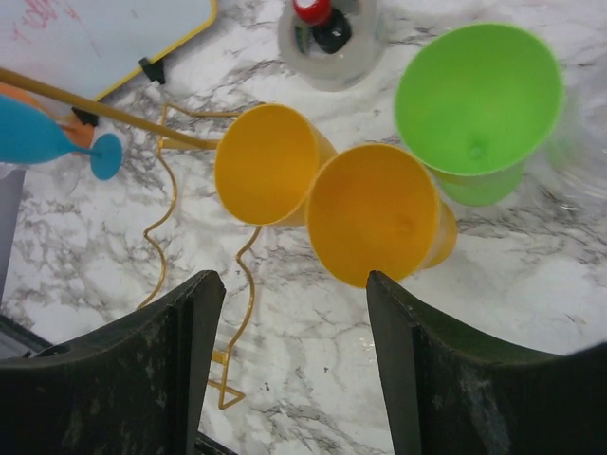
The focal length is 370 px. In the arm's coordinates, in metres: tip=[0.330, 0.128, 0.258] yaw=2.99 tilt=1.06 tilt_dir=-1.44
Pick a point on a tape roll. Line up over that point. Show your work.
Tape roll: pixel (336, 71)
Spot straight below the gripper: (356, 277)
Error right in the image ≈ -0.056 m
Error up in the image ≈ 0.208 m
Image right, in the arm's axes = (cos(yaw), sin(yaw)) = (cos(2.99), sin(2.99)) = (-0.989, 0.151)
Image up, in the arm's axes = (-sin(yaw), cos(yaw)) = (-0.151, -0.989)
Move = error right · image right + error up · image up = -0.056 · (-0.989, 0.151) + 0.208 · (-0.151, -0.989) = (0.024, -0.214) m
New position = tip + move = (0.330, 0.128) + (0.024, -0.214) = (0.354, -0.086) m
Length of the move = √(0.024² + (-0.214)²) = 0.215 m
Lined up to begin with (within 0.02 m)? 0.215 ≥ 0.02, so no
